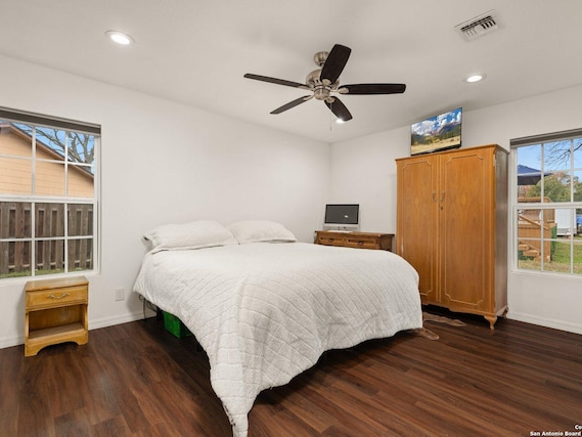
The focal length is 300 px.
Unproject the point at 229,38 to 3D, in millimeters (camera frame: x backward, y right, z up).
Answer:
(-2207, -456, 1337)

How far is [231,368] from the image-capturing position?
4.79 feet

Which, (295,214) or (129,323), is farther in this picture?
(295,214)

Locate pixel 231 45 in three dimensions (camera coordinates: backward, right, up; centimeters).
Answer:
(-229, -46, 134)

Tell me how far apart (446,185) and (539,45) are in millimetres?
1447

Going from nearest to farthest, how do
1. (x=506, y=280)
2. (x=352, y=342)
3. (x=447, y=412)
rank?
(x=447, y=412) → (x=352, y=342) → (x=506, y=280)

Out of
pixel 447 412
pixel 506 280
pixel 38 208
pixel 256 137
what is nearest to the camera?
pixel 447 412

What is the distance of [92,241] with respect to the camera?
2963 millimetres

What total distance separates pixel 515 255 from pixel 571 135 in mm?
1337

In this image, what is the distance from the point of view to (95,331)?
110 inches

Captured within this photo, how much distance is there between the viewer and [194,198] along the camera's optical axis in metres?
3.55

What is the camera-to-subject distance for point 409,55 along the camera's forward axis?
241 centimetres

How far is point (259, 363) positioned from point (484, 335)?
237 cm

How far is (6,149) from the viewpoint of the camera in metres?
2.59

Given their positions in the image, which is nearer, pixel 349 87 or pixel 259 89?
pixel 349 87

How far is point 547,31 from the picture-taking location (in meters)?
2.07

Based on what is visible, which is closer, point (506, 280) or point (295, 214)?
point (506, 280)

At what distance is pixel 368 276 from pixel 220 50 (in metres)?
2.15

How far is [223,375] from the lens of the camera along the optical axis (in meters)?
1.45

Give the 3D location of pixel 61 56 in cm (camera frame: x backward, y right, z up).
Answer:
(-246, -190, 134)

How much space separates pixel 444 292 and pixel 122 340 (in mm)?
3285

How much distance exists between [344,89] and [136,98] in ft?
7.23

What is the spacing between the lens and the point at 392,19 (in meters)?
1.98
